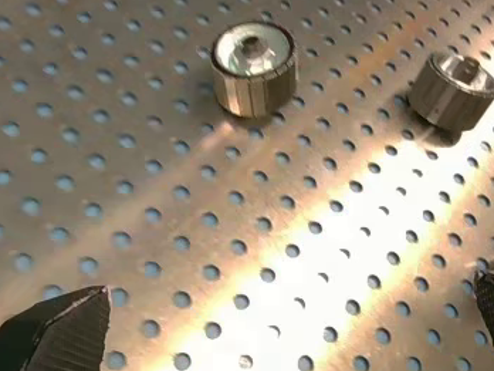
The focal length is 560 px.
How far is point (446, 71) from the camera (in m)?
0.296
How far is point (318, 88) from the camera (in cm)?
31.9
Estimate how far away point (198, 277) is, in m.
0.251
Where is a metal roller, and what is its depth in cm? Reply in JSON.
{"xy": [253, 56], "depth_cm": 27.1}
